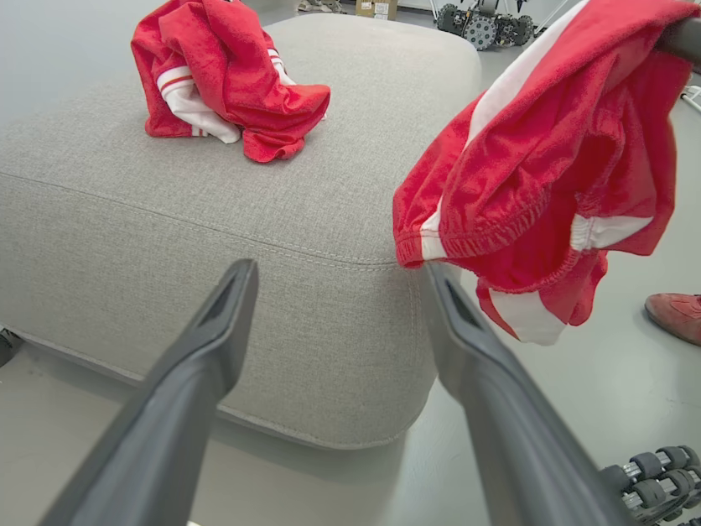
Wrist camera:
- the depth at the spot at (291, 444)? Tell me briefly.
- The camera is 541 mm from the spot at (291, 444).
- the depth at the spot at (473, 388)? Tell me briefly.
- The camera is 79 mm from the spot at (473, 388).
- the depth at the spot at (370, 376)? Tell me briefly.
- The camera is 360 mm from the spot at (370, 376).
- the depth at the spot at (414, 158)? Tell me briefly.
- The camera is 440 mm from the spot at (414, 158).
